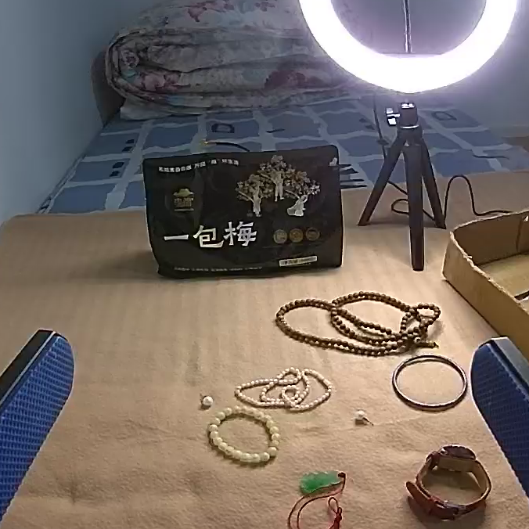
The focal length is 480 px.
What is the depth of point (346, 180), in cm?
87.7
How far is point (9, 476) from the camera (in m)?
0.075
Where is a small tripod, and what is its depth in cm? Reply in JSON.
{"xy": [409, 145], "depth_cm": 59.0}
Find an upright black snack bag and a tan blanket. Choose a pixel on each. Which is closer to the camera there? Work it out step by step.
Upright black snack bag: at (246, 214), depth ≈ 58.6 cm
Tan blanket: at (124, 333), depth ≈ 50.1 cm
Compare the depths: 50.1 < 58.6
Closer: tan blanket
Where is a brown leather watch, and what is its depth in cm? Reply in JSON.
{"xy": [449, 484], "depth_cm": 31.2}
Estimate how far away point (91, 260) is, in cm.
63.8
